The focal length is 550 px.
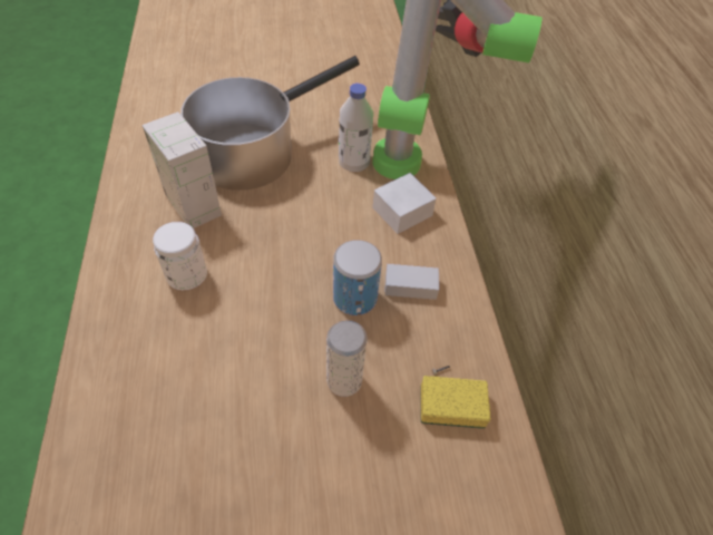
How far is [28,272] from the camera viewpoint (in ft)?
6.058

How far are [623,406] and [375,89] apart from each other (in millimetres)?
863

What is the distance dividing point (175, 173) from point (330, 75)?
1.251 ft

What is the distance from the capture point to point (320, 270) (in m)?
0.943

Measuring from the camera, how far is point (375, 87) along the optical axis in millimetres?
1267

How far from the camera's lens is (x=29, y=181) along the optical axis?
82.72 inches

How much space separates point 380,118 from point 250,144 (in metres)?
0.238

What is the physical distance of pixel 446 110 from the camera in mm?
2167

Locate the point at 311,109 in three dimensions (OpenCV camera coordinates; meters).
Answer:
(-0.100, -0.348, 1.207)

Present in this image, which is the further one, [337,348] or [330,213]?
[330,213]

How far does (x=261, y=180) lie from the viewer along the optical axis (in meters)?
1.043

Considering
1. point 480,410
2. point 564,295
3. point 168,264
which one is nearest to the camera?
point 480,410

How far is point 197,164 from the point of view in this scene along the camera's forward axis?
2.925 ft

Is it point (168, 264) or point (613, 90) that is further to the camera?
point (613, 90)

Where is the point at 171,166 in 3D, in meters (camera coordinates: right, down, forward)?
(-0.293, -0.159, 0.862)

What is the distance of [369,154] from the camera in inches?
42.58

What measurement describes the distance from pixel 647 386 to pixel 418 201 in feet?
1.808

